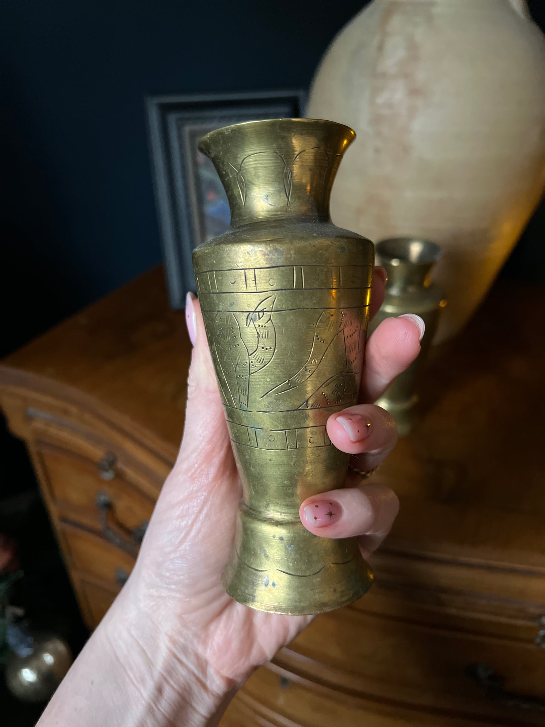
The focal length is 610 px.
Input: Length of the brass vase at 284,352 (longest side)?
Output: Probably 0.153 metres.
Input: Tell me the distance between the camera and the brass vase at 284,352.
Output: Roughly 0.185 metres from the viewpoint.
